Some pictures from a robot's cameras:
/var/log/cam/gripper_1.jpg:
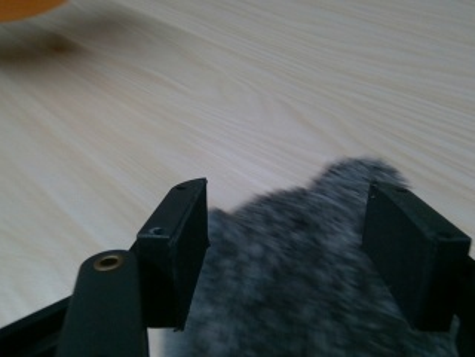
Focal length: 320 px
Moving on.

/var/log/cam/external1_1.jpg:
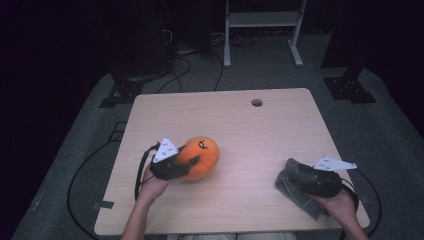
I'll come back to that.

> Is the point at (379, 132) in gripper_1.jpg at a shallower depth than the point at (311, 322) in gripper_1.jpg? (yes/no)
No.
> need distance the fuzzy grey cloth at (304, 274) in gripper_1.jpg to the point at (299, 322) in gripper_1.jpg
Looks like 2.1 centimeters.
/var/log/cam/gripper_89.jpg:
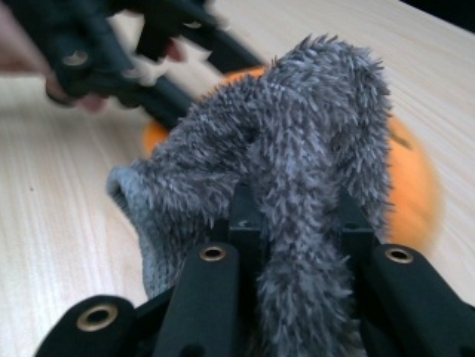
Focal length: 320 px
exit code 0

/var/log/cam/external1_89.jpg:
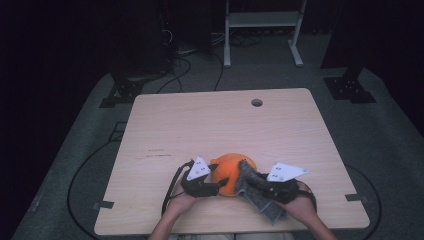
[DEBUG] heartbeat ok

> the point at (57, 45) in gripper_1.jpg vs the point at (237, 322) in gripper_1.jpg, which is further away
the point at (57, 45) in gripper_1.jpg
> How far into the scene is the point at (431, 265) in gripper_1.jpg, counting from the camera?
The point at (431, 265) in gripper_1.jpg sits about 6.6 centimeters away.
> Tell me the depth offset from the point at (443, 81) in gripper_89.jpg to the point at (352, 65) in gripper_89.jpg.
About -25.0 centimeters.
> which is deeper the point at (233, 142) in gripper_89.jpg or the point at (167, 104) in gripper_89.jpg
The more distant is the point at (167, 104) in gripper_89.jpg.
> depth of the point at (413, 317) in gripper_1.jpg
Around 7.2 centimeters.
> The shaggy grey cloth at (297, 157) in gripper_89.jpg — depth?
I'd say 8.3 centimeters.
